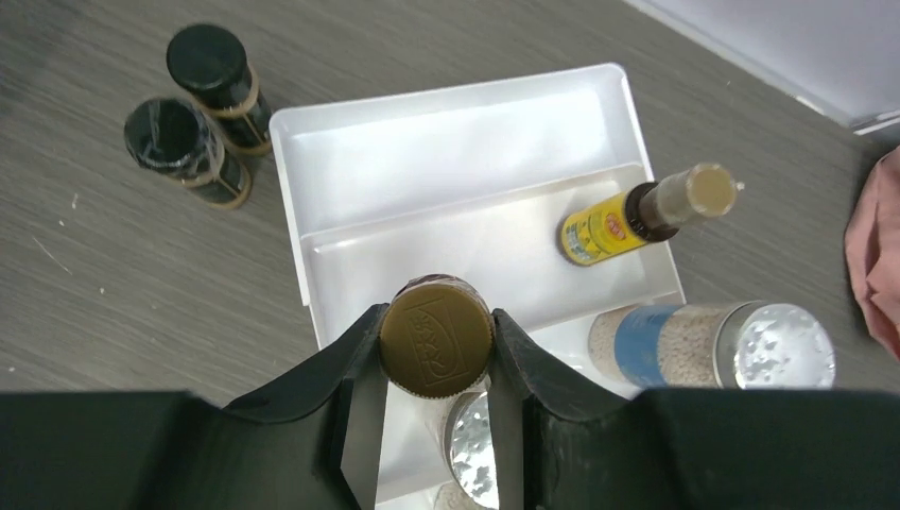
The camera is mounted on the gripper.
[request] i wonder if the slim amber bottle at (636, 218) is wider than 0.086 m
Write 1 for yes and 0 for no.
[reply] 0
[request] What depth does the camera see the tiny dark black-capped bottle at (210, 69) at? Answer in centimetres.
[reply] 24.4 cm.
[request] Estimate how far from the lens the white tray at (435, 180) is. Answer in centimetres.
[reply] 36.0 cm.
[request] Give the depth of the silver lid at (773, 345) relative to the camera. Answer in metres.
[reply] 0.218 m.
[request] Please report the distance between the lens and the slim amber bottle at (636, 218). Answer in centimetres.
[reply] 26.3 cm.
